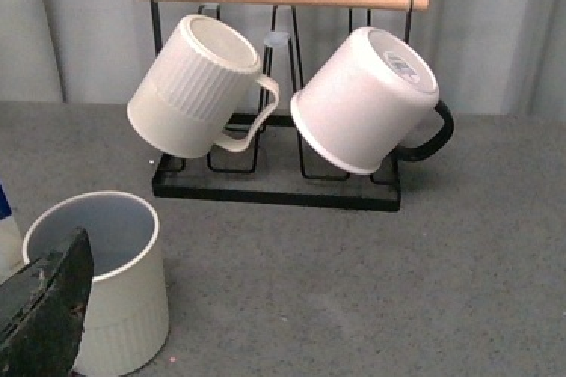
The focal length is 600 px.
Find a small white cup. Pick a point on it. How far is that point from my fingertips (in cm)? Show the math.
Where the fingertips would meet: at (325, 243), depth ≈ 10.0 cm
Small white cup: at (124, 320), depth ≈ 36.7 cm
Ahead = object depth - fingertip depth = 36.7 - 10.0 = 26.7 cm
Right of the fingertips ≈ -10.2 cm
Down from the fingertips ≈ 10.8 cm
Total distance = sqrt(ahead^2 + right^2 + down^2) = sqrt(26.7^2 + (-10.2)^2 + 10.8^2) = 30.6 cm
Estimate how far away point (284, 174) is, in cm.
57.9
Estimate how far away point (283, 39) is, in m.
0.485
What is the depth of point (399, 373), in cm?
39.6
